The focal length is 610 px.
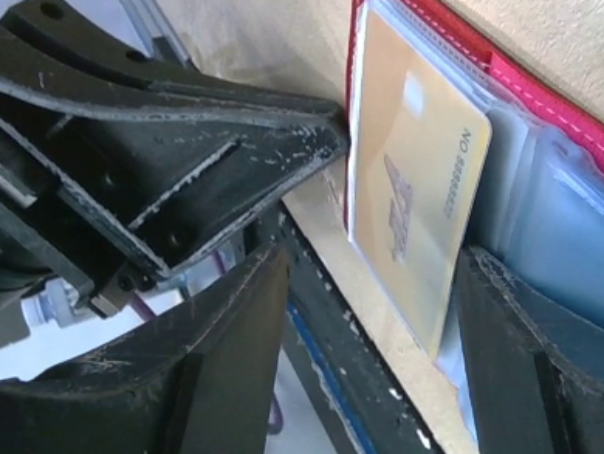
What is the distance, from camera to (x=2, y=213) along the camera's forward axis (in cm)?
20.4

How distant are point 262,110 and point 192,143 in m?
0.03

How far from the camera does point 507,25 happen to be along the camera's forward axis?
0.370 ft

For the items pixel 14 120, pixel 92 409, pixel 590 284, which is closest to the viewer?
pixel 92 409

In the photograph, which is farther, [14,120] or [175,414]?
[14,120]

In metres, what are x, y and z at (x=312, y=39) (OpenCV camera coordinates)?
(0.004, -0.065, 0.207)

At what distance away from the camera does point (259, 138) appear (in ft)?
0.64

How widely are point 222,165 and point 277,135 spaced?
0.02 meters

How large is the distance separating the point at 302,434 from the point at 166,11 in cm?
31.2

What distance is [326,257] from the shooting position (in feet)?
0.88

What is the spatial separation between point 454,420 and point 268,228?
167 mm

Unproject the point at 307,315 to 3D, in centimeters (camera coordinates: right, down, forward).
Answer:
(0.3, 4.4, 31.5)

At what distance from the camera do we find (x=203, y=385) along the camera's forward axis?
0.275 feet

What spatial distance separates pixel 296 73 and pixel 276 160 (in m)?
0.05

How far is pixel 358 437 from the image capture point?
28.2cm

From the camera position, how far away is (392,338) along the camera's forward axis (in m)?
0.22

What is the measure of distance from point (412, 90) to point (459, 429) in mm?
115

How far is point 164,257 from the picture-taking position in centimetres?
21.5

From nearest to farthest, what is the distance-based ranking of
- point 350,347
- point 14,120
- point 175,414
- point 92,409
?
point 92,409
point 175,414
point 14,120
point 350,347

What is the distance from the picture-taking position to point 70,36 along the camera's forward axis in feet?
0.69

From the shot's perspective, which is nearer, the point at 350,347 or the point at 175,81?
the point at 175,81

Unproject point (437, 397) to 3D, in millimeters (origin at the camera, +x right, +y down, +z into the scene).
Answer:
(45, 56, 202)

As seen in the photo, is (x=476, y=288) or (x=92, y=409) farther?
(x=476, y=288)
